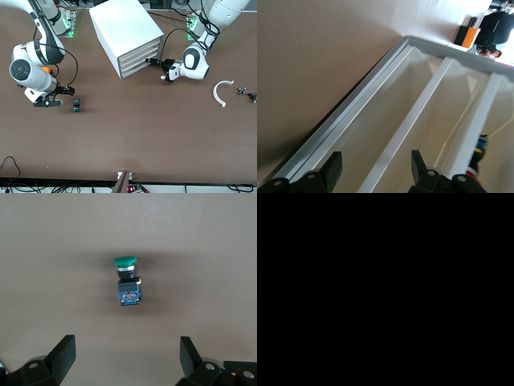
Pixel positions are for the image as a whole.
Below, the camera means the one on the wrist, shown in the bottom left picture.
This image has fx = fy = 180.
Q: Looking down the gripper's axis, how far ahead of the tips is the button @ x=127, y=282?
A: About 13.1 cm.
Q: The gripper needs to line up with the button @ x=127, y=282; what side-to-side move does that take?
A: Roughly 1.0 cm to the left for the button @ x=127, y=282.
